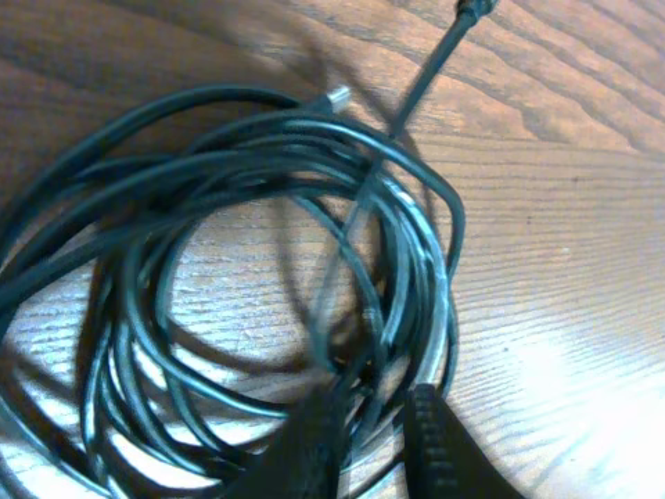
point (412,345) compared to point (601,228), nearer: point (412,345)
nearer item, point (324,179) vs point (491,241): point (324,179)
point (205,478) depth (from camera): 15 cm
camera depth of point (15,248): 11 cm
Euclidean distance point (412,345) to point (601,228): 15 cm
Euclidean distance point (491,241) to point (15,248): 17 cm
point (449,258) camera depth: 18 cm
